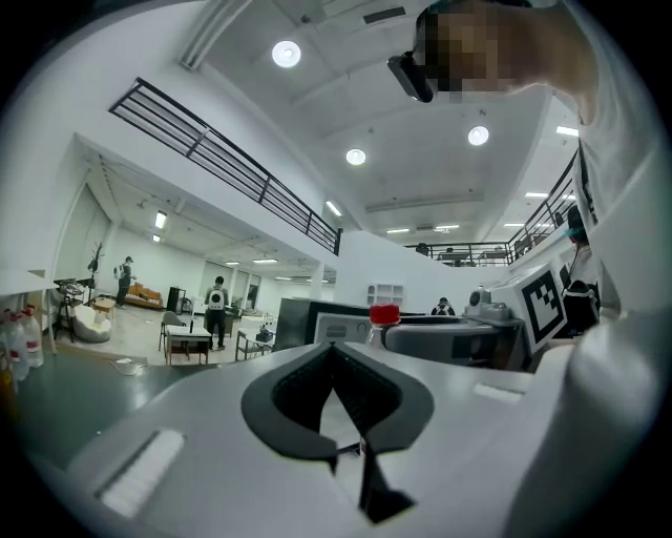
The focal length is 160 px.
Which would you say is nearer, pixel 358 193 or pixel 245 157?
pixel 245 157

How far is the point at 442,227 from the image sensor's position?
7347 mm

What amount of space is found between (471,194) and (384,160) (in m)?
4.08

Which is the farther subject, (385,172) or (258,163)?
(385,172)

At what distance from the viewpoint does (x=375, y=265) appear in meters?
5.44

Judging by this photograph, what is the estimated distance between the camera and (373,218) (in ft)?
26.48

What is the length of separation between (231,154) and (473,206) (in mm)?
8980

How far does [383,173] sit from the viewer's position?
5.38 meters

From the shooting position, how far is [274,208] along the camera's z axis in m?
3.79

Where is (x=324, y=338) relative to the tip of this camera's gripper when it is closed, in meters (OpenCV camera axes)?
(-0.043, 0.233, 0.480)

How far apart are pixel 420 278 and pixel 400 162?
4085 millimetres

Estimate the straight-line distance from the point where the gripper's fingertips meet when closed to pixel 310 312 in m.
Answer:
0.27

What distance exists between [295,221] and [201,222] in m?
2.47

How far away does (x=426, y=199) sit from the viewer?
6084 millimetres

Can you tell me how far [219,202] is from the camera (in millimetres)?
2309

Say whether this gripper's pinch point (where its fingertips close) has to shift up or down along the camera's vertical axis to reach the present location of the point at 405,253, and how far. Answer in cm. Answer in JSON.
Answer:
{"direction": "up", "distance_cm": 47.7}

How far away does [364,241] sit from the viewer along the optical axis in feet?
19.24

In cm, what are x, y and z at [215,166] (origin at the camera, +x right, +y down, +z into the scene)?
(-227.4, -192.4, 233.1)

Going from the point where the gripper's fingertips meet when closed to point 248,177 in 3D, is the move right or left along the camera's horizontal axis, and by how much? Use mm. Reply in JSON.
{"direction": "left", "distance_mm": 1884}

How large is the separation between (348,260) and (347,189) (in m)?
3.15

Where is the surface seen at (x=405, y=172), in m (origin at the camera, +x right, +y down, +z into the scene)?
(2.678, -3.488, 5.114)

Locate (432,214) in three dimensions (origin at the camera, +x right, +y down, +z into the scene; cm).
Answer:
(483.6, -253.9, 689.1)

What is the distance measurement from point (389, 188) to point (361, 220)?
7.243 feet

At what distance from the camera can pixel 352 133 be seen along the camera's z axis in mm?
4079

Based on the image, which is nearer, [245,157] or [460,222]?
[245,157]
